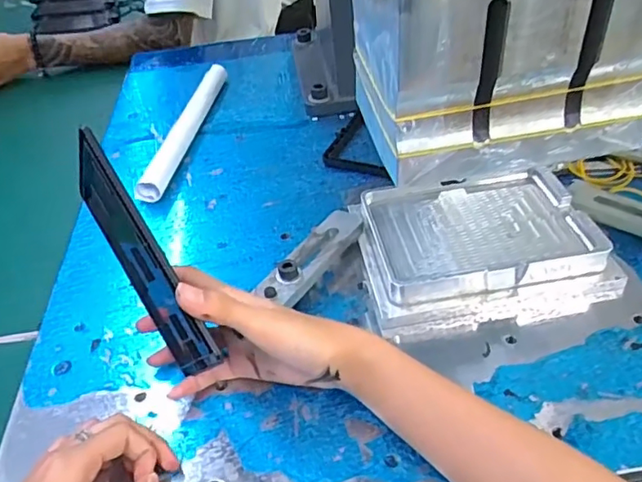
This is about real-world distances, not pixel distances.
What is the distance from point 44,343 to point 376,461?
286 millimetres

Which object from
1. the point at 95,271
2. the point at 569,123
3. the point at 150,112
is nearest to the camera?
the point at 569,123

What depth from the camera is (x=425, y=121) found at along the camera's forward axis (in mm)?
340

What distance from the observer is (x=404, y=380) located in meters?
0.34

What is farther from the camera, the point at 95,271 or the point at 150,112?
the point at 150,112

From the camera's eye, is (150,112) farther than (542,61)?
Yes

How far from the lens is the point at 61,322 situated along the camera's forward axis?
473 mm

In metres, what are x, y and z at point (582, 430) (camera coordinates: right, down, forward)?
(0.165, 0.119, 0.353)

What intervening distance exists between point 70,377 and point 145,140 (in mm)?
351

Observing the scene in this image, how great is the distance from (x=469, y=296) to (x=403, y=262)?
5.8cm

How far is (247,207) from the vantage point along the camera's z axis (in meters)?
0.58

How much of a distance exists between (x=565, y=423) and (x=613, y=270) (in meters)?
0.15

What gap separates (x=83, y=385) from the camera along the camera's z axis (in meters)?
0.42

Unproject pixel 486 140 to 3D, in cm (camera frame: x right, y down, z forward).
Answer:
(10.4, -6.3, 35.2)

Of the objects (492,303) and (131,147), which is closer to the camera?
(492,303)

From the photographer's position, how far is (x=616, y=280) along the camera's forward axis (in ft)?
1.45

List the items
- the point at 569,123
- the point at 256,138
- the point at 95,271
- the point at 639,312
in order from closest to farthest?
the point at 569,123 → the point at 639,312 → the point at 95,271 → the point at 256,138

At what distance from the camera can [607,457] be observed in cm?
34.6

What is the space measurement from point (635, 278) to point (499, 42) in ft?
0.81

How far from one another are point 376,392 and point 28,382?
0.886 ft

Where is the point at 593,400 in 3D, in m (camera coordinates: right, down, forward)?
(0.184, 0.108, 0.376)

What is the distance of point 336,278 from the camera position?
0.49 meters

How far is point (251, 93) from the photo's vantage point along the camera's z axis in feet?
2.54
